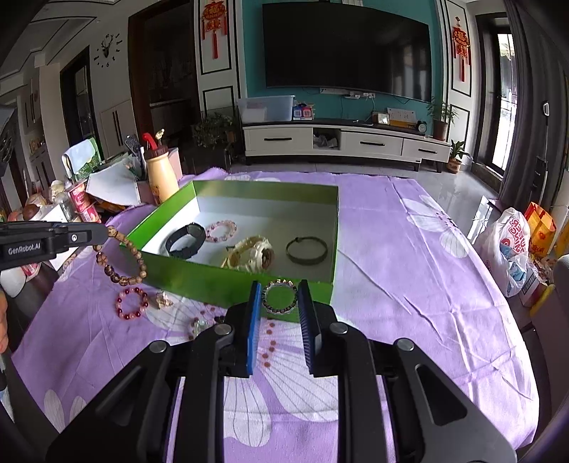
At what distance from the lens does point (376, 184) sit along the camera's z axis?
1.695ft

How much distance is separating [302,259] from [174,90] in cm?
417.1

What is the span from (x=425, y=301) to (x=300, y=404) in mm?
198

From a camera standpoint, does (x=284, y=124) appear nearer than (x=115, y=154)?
Yes

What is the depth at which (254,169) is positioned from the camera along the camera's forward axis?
6.130 ft

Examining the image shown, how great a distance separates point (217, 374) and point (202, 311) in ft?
0.70

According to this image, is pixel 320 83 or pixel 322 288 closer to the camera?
pixel 322 288

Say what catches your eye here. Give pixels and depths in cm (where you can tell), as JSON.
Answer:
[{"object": "red bead bracelet", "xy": [131, 302]}, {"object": "purple tablecloth", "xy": [408, 285], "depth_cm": 25.6}, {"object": "green box", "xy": [227, 281], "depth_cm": 21.0}, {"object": "small dark bead ring", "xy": [280, 296]}, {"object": "brown bead bracelet", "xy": [120, 259]}]

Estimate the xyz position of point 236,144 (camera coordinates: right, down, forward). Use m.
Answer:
(-0.422, -0.823, 1.922)

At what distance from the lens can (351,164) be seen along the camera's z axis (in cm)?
187.8

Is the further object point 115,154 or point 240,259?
point 115,154

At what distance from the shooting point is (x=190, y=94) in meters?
3.00

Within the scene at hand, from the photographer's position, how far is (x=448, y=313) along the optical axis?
0.21 meters

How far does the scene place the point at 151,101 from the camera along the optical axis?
2.70 metres

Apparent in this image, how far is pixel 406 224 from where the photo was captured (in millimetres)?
368

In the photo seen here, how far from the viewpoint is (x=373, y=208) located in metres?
0.42

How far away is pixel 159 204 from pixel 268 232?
1.017ft

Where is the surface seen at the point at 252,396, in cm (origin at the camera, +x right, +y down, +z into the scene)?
(-2.7, 15.4, 16.1)
